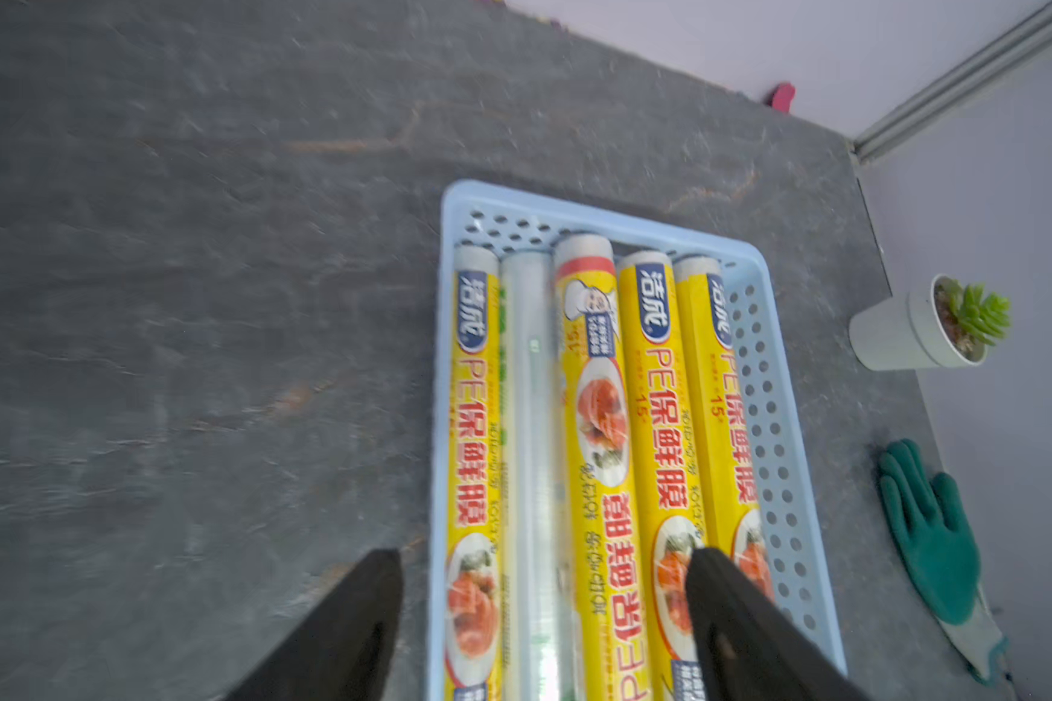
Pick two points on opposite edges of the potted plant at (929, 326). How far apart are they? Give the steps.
Actual size: about 7.6 cm
Opposite edges: (928, 287), (931, 366)
Size in pixels = sqrt((931 - 928)^2 + (366 - 287)^2) = 79 px
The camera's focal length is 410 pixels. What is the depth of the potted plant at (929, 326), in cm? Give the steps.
Depth = focal length * actual size / size in pixels = 410 * 7.6 / 79 = 39.4 cm
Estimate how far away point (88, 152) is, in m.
0.238
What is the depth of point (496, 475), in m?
0.246
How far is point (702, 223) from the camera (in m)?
0.432
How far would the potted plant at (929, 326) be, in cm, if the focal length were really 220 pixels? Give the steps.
Depth = focal length * actual size / size in pixels = 220 * 7.6 / 79 = 21.2 cm
